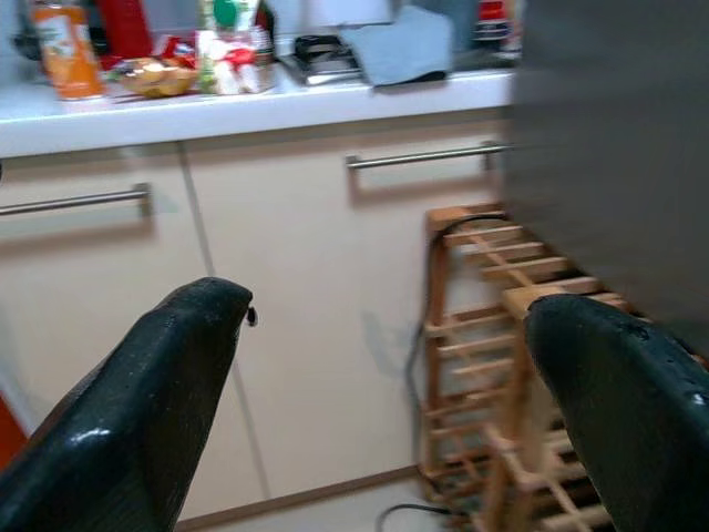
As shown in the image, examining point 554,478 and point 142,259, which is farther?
point 142,259

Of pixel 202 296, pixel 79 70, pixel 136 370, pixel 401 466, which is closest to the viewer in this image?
pixel 136 370

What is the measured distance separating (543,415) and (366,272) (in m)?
0.29

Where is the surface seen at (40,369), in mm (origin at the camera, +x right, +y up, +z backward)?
(-410, -142, -583)

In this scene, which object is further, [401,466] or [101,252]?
[401,466]

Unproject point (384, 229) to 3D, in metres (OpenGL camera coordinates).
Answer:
(0.039, 0.041, -0.600)

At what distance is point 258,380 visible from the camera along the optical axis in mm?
671

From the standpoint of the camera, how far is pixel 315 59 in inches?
23.25

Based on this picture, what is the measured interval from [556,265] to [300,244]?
0.30 metres

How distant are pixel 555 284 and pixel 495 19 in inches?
22.83

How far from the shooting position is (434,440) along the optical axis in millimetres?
780

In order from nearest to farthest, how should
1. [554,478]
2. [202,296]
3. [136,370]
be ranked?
[136,370], [202,296], [554,478]

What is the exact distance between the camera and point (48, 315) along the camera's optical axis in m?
0.55

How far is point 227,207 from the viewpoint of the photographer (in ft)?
1.78

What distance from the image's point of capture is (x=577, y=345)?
0.08 metres

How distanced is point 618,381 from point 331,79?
529 mm

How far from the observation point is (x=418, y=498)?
2.795 feet

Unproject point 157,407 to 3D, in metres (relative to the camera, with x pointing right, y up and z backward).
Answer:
(-0.027, -0.020, -0.062)

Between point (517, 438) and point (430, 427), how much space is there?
0.33 meters

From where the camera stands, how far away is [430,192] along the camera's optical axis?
0.59 m

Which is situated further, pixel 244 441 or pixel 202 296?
pixel 244 441

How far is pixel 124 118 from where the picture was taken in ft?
1.54

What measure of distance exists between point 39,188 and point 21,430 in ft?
1.18
